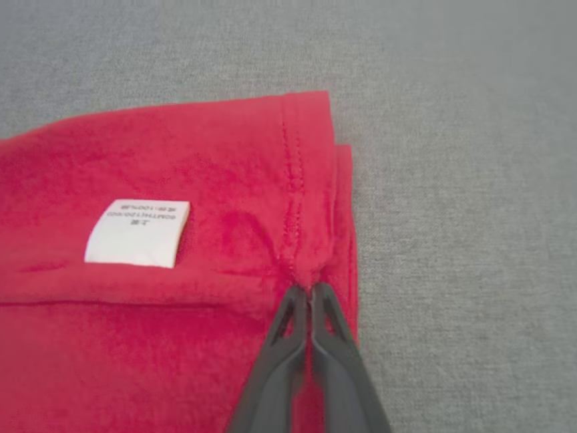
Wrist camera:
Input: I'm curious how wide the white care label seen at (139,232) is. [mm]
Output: 29 millimeters
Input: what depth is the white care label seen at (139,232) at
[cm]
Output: 10.4 centimeters
